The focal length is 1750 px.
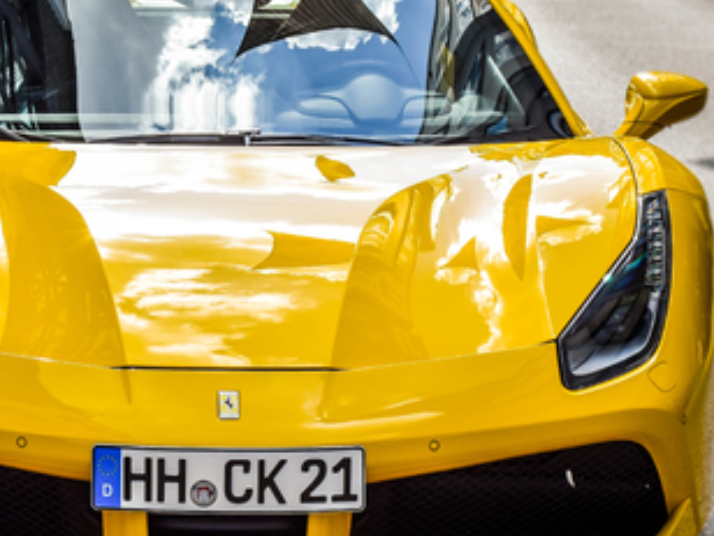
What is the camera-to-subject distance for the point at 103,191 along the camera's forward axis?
3.51 m

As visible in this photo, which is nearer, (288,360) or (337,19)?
(288,360)

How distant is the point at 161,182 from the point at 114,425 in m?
0.81

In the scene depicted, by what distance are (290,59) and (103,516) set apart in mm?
1581

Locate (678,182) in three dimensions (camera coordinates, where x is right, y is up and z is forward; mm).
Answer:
(679, 182, 3782)

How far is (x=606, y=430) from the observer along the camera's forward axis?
311 cm

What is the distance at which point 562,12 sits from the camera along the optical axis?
49.3 ft

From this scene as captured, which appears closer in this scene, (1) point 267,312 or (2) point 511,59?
(1) point 267,312

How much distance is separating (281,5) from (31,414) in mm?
1726

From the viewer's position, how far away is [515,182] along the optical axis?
370 centimetres

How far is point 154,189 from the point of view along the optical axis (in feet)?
11.6

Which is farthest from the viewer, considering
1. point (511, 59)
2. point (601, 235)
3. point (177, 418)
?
point (511, 59)

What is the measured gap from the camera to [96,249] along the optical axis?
3.27 metres

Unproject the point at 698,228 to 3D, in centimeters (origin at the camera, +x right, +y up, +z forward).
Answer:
(69, 8, 361)

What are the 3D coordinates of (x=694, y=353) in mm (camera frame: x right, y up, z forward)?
(619, -158, 3286)

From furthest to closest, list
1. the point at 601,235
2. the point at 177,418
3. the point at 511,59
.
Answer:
the point at 511,59 > the point at 601,235 > the point at 177,418

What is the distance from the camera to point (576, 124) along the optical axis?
13.6 ft

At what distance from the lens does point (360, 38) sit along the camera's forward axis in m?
4.30

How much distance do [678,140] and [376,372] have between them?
6.74 m

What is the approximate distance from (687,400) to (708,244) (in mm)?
482

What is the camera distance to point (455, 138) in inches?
158

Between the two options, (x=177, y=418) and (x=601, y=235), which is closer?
(x=177, y=418)

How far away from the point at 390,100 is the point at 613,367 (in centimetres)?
119
